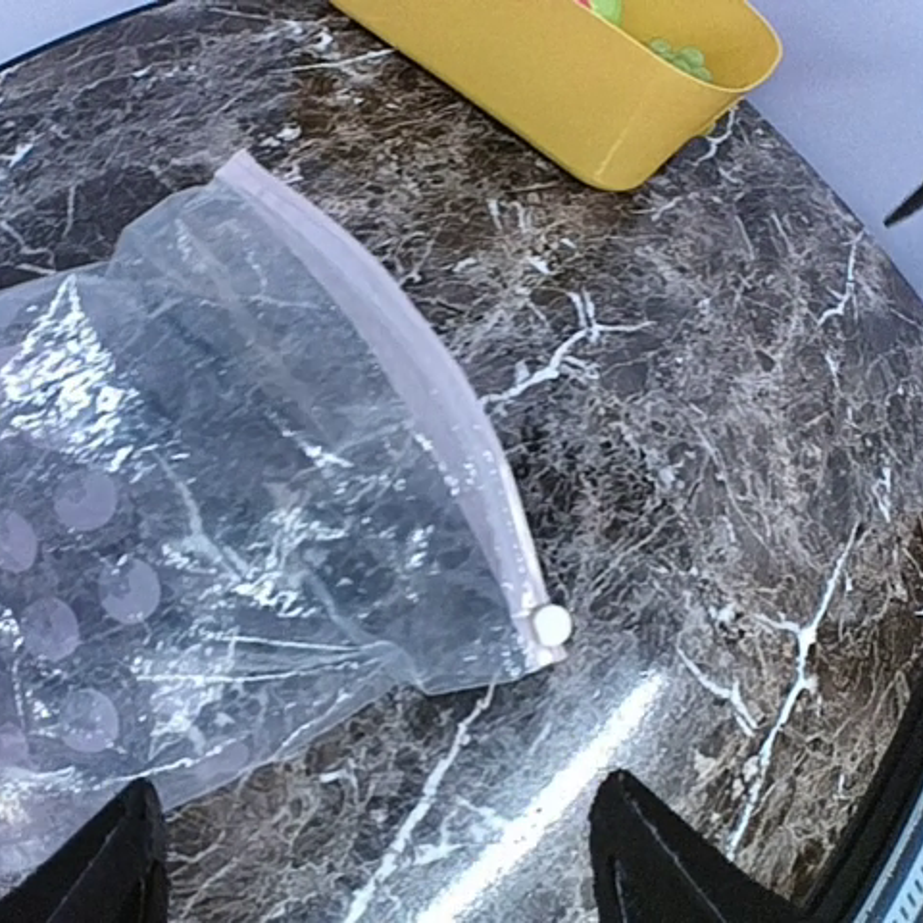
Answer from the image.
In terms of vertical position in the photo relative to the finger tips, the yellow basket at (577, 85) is further up.
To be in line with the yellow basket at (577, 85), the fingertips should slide 11.7cm to the right.
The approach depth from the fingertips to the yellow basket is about 32.2cm.
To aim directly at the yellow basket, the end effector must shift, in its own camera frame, up.
